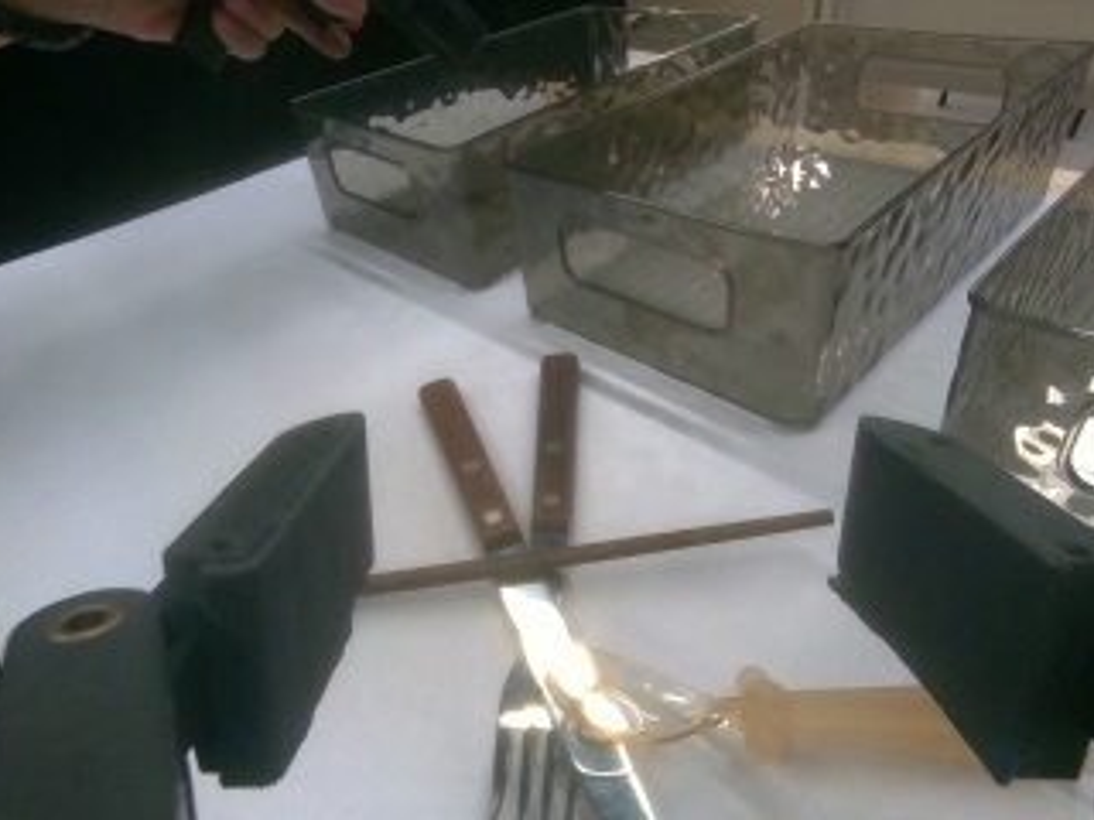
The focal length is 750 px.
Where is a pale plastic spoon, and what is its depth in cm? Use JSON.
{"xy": [617, 698], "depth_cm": 20.2}
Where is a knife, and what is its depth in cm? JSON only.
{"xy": [528, 596], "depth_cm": 23.1}
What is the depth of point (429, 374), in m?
0.33
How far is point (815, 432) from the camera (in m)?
0.28
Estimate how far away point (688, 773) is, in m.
0.18
